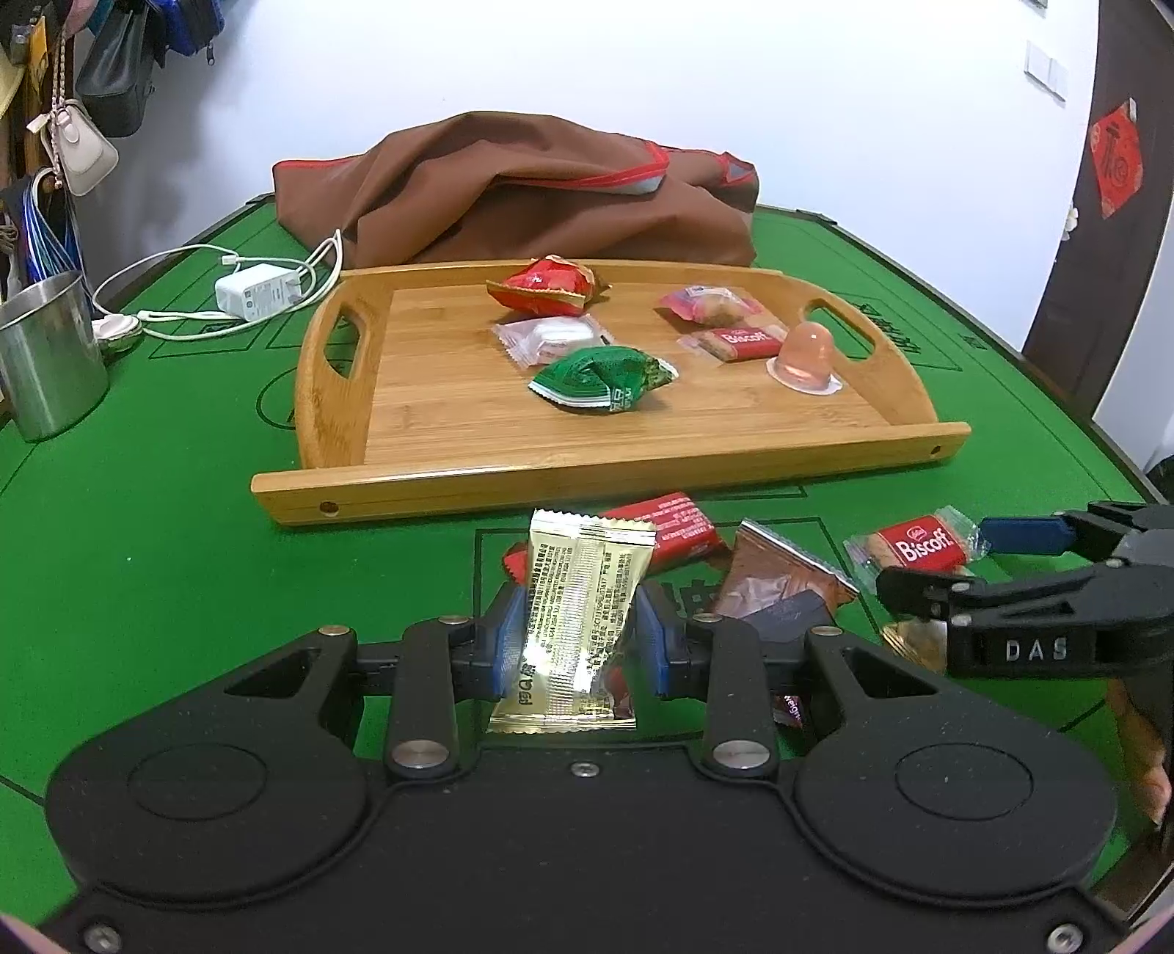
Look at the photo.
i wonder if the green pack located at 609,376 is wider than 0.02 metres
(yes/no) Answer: yes
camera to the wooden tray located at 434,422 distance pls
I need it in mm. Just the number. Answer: 260
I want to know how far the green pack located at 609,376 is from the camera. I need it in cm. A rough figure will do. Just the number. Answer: 26
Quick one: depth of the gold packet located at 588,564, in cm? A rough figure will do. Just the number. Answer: 15
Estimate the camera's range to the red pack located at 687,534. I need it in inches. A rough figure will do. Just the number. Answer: 8
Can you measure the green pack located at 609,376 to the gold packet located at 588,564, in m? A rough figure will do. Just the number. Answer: 0.14
